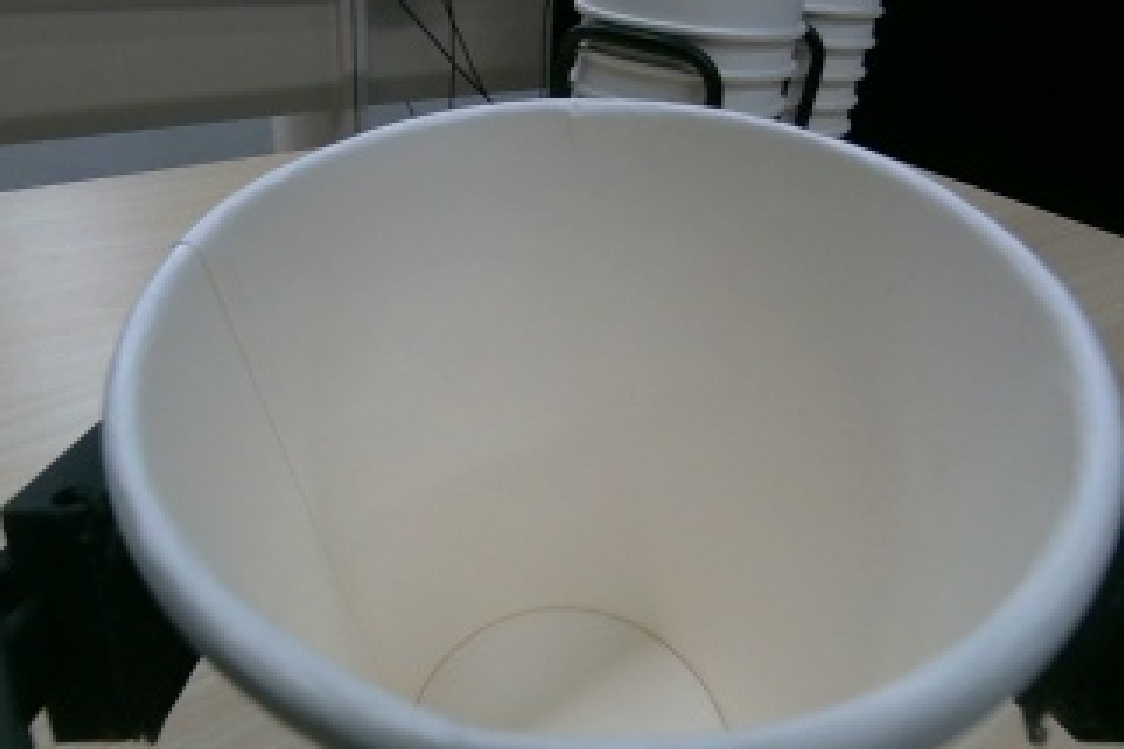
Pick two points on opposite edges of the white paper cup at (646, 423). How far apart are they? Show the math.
Actual span ≈ 8.8 cm
Endpoints: (103, 423), (1122, 423)
Apparent span = 1122 - 103 = 1019 px
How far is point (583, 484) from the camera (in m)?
0.156
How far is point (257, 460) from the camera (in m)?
0.090
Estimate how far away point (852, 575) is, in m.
0.099
